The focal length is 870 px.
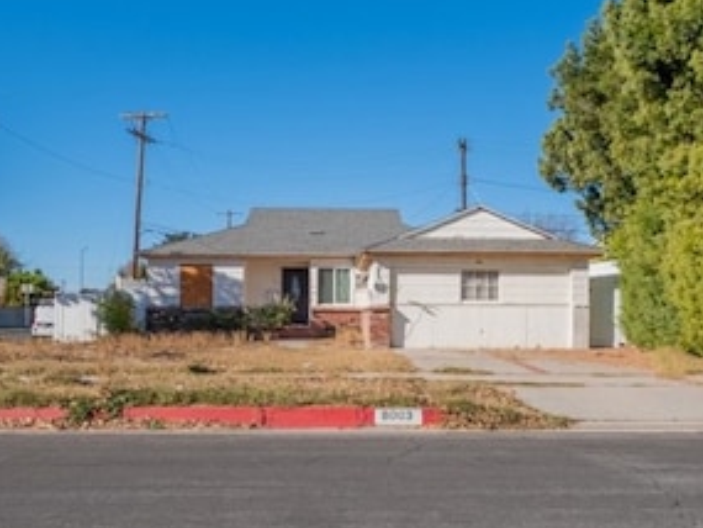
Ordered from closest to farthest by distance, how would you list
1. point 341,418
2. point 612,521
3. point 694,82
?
point 612,521 < point 341,418 < point 694,82

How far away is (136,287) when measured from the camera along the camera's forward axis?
31.2 meters

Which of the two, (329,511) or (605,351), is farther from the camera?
(605,351)

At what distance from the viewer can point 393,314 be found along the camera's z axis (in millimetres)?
25277

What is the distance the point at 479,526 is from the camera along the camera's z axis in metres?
6.25

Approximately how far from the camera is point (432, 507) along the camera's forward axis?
269 inches

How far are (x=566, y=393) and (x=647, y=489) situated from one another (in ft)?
21.8

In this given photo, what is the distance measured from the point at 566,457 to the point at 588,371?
9.21 m

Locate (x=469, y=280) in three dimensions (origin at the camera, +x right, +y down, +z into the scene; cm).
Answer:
(351, 50, 2574)

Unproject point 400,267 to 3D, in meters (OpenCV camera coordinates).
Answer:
(1.45, 0.13, 25.54)

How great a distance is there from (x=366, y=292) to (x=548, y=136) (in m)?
7.48

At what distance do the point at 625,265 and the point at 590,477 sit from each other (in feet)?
55.7

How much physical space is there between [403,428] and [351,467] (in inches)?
116

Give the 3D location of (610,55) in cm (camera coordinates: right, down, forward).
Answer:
(718, -575, 2433)

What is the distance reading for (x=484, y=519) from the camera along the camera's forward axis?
6470 mm

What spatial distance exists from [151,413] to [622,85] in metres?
15.2

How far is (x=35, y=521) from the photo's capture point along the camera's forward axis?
630 cm

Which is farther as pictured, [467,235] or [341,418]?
[467,235]

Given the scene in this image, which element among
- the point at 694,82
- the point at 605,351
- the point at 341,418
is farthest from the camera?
the point at 605,351

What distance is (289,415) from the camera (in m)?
11.5

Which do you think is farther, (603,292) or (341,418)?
(603,292)

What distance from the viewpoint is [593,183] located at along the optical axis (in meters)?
26.2

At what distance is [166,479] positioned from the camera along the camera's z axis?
7.80 meters
